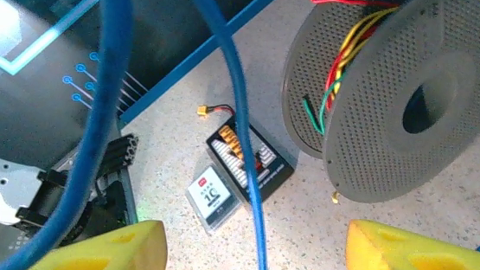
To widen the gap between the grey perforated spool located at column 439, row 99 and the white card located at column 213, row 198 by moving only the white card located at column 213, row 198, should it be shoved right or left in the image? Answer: Left.
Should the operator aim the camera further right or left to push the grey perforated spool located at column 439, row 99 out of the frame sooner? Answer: Left.
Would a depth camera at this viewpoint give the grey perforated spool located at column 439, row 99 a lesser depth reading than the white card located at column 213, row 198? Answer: Yes.
